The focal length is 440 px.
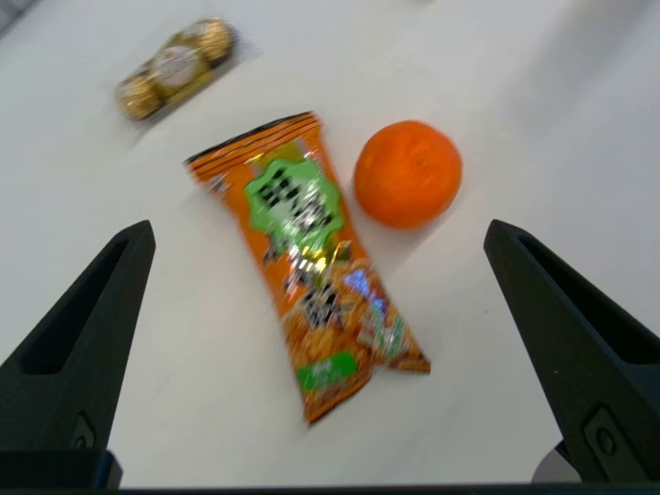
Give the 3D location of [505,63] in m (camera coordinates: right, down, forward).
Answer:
(0.144, -0.152, 0.380)

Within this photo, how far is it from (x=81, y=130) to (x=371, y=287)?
28.9 centimetres

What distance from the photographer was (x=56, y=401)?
6.5 cm

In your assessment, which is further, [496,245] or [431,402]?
[431,402]

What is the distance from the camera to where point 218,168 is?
13.08 inches

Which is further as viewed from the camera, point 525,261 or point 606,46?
point 606,46

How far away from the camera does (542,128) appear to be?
0.372 meters

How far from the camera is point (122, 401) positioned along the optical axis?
0.348 metres

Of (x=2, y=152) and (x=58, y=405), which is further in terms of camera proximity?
(x=2, y=152)

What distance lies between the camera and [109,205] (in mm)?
368

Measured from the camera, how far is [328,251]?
0.311 meters

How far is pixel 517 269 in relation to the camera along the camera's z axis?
0.364ft

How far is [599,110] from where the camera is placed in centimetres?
37.3

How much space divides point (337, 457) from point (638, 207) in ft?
0.994

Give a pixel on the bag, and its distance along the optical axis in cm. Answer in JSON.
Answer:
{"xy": [313, 261], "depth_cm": 30.8}

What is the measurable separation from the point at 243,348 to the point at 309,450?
0.095 metres

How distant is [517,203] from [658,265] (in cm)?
11.3

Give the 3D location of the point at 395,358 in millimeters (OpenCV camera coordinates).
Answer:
(45, 78, 315)
